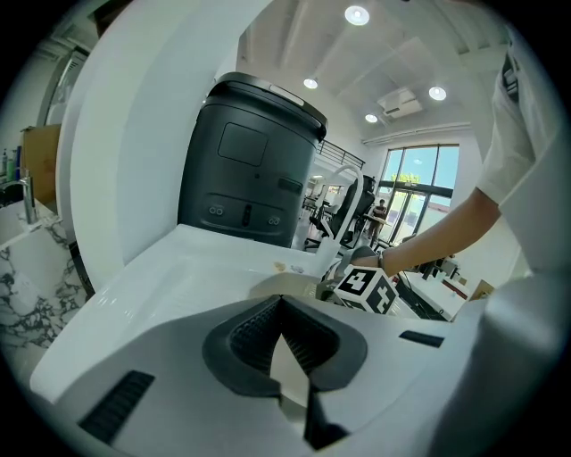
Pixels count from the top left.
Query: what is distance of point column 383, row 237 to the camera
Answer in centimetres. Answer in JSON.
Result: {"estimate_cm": 477.0}
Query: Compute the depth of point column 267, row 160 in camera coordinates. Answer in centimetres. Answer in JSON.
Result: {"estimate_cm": 45.1}
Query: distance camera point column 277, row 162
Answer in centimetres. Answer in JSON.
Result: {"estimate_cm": 46.9}
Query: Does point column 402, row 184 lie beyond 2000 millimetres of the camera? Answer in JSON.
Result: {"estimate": true}
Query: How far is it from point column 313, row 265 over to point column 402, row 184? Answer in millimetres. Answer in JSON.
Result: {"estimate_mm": 6467}
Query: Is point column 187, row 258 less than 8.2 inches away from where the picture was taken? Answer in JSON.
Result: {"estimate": false}
